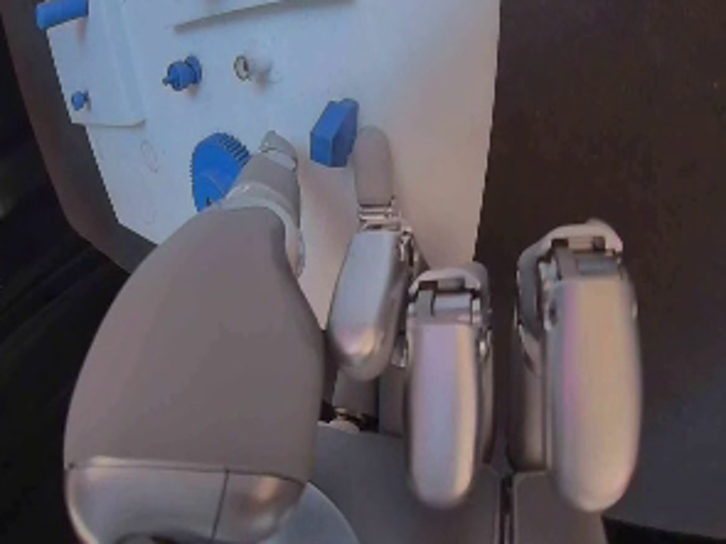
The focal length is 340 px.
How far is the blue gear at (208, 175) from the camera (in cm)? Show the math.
True span: about 4.3 cm
Opposite edges: (194, 199), (232, 136)
Span in the image = sqrt((232 - 194)^2 + (199 - 136)^2) = 74 px
Depth = focal length * true span / span in the image = 340 * 4.3 / 74 = 19.8 cm
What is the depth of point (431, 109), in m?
0.128
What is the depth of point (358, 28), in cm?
12.6
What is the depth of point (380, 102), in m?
0.138
